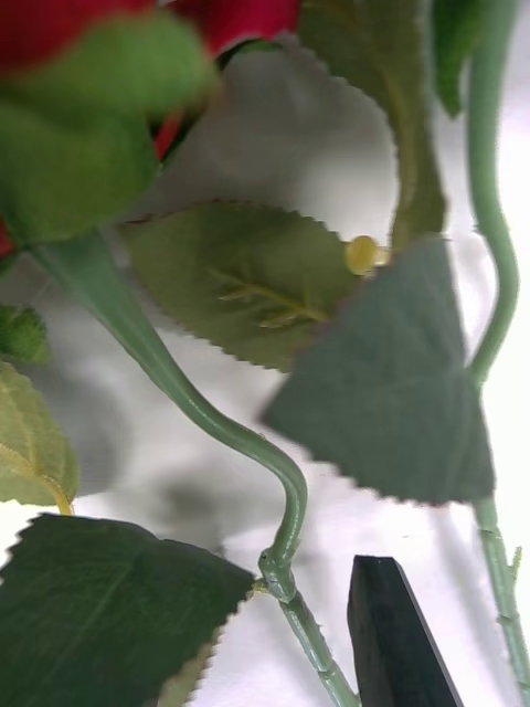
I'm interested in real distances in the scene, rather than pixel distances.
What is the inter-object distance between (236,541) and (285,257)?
0.071m

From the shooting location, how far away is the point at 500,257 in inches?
3.77

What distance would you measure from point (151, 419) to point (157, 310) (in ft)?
0.081

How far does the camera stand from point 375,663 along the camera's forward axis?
0.076m

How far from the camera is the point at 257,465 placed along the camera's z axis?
0.340 feet

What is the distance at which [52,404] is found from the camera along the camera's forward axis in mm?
91

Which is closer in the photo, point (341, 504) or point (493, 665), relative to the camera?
point (341, 504)

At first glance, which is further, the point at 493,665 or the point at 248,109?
the point at 493,665

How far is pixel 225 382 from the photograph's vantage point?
9.6 centimetres

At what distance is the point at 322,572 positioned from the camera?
0.116 meters

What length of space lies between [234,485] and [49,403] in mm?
46

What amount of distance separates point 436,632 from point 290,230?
0.127 meters

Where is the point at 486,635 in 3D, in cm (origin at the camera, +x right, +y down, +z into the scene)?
(7.0, 8.8, 13.4)

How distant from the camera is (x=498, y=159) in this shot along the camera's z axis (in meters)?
0.088

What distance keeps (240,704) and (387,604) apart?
0.075 meters

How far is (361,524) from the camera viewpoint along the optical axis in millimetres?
114

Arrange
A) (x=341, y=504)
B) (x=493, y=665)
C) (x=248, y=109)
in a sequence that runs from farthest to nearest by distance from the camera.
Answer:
(x=493, y=665) → (x=341, y=504) → (x=248, y=109)

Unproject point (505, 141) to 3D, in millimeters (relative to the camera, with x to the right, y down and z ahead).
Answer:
(51, -45, 91)

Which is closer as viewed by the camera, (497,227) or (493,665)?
(497,227)

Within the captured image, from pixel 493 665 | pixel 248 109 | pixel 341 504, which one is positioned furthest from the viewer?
pixel 493 665

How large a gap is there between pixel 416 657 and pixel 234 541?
0.159 ft

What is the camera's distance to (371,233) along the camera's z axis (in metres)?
0.091

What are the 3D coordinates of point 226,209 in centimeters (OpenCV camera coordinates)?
(-0.7, -2.9, 8.6)
